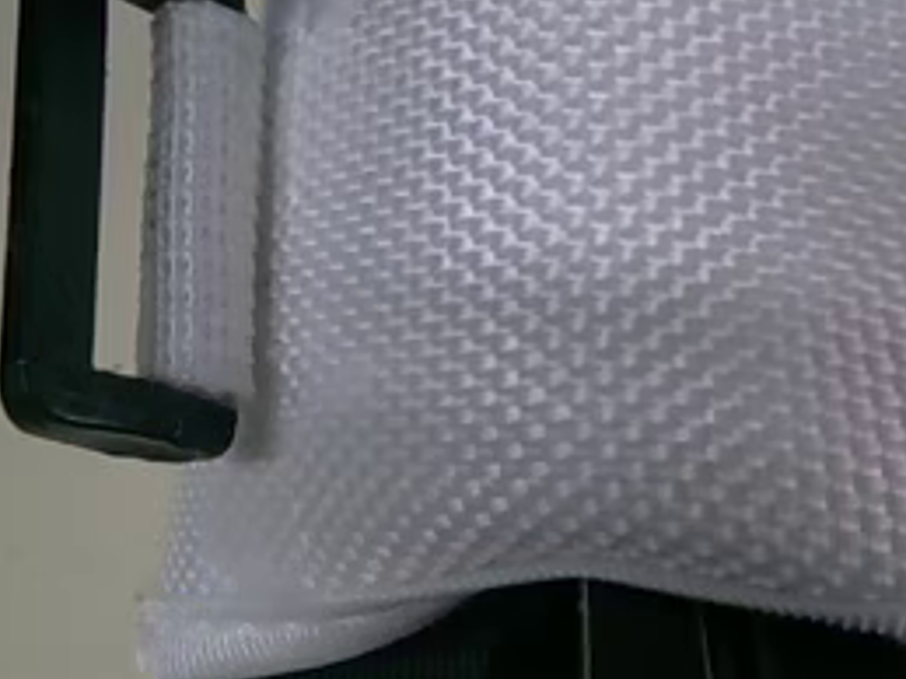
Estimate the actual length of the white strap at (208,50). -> 2.5 cm
